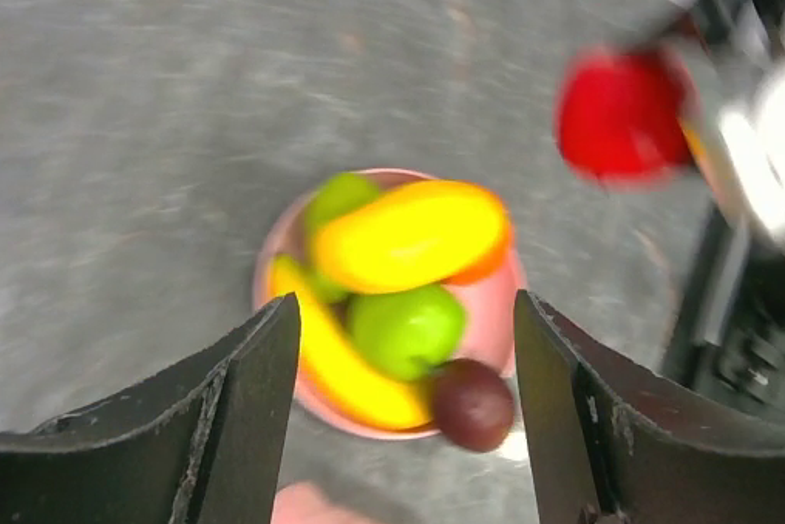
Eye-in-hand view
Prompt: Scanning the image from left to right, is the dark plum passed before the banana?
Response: No

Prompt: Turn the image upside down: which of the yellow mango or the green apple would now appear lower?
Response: The yellow mango

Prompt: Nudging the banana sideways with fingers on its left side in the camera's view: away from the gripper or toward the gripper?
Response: Toward the gripper

